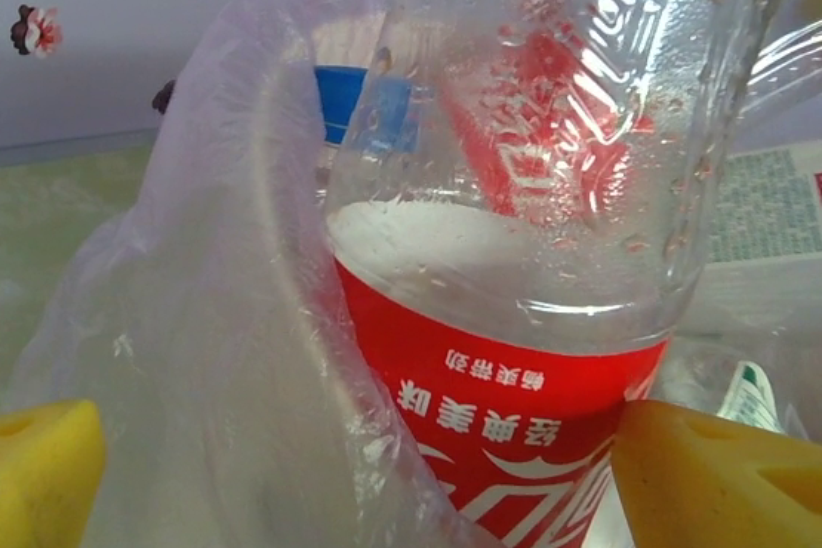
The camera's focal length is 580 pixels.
Query: Distance, please: fingertips to the red label at (514, 424).
A) 1.5 cm
B) 4.5 cm
C) 2.6 cm
D) 7.8 cm
Result: C)
